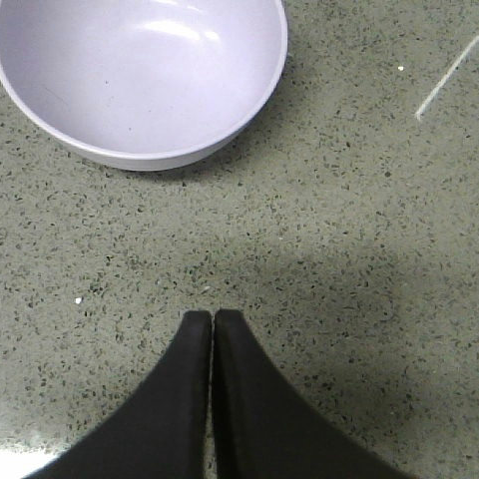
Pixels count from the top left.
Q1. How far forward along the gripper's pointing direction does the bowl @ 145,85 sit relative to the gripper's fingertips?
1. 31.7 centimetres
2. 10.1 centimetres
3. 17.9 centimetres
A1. 3

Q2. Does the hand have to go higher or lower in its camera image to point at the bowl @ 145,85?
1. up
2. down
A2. 1

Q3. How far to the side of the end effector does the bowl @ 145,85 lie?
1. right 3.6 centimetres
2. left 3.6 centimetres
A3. 2

